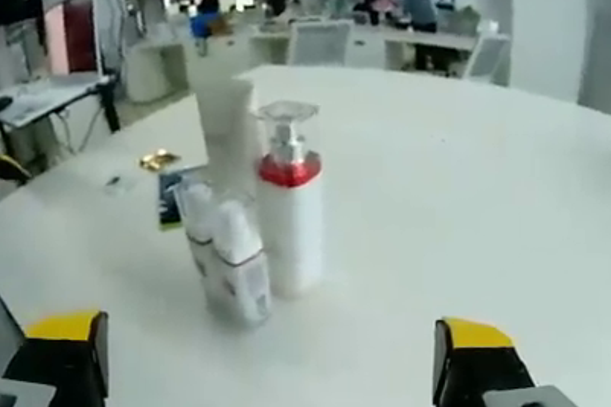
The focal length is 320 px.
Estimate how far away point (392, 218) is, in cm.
34.9
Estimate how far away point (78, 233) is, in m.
0.375
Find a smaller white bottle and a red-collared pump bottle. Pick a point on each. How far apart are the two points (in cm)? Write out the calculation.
Smaller white bottle: at (238, 249), depth: about 20.2 cm
Red-collared pump bottle: at (290, 171), depth: about 21.4 cm
Difference across the image: about 6.1 cm
Depth difference = 21.4 - 20.2 = 1.2 cm
Distance = sqrt(difference across the image^2 + depth difference^2) = sqrt(6.1^2 + 1.2^2) = 6.2 cm
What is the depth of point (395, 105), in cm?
69.9
